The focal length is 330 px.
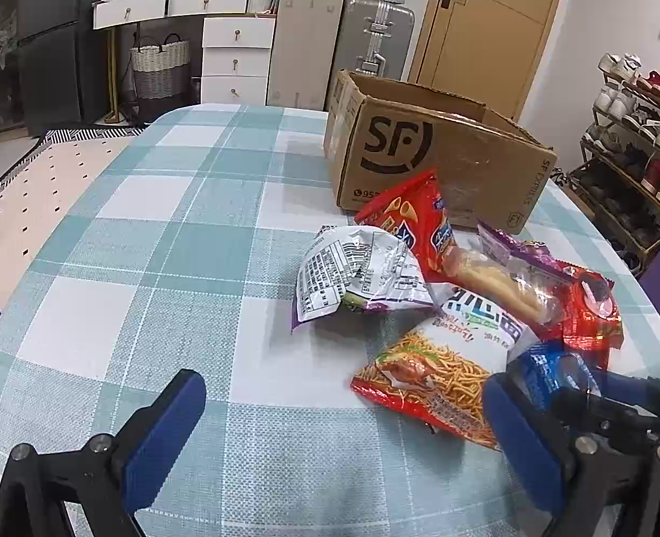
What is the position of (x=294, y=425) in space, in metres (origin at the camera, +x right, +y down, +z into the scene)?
(-0.020, 0.086, 0.168)

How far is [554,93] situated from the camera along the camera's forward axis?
6.769ft

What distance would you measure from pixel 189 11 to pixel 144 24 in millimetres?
525

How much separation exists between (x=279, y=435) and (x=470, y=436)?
104 millimetres

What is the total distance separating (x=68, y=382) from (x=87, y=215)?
195 mm

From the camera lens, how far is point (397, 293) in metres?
0.188

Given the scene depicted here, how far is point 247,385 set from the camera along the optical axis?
0.183 meters

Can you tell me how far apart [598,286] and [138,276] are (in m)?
0.377

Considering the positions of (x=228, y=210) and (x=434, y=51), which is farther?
(x=434, y=51)

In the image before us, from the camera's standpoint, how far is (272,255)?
0.276 meters

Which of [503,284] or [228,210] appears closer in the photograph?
[503,284]

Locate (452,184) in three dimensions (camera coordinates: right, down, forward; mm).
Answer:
(120, -83, 305)

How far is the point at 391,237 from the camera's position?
215 millimetres

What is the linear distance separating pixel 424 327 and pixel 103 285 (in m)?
0.237

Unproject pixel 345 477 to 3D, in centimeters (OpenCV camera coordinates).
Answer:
(0.7, 10.7, 14.7)

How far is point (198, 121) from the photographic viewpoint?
1.579ft

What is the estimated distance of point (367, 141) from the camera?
0.283 metres

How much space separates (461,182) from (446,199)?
0.023 meters

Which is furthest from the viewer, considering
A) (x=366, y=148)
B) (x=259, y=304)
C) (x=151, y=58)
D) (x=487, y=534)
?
(x=151, y=58)

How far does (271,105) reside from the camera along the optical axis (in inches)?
70.20

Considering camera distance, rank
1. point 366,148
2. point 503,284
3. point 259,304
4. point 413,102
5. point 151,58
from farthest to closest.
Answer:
point 151,58 → point 413,102 → point 366,148 → point 259,304 → point 503,284

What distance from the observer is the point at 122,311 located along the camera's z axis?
0.205 metres
